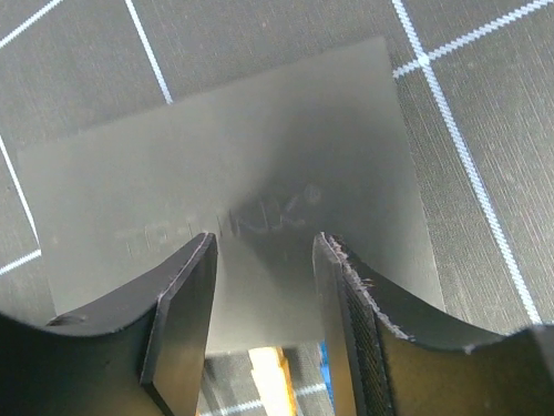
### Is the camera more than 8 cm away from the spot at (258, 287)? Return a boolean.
True

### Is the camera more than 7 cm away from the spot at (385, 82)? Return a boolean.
True

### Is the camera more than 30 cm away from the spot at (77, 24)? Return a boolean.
False

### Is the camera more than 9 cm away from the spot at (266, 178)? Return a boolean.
True

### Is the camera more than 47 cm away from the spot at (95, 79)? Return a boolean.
False

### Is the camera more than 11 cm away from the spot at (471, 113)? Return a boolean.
True

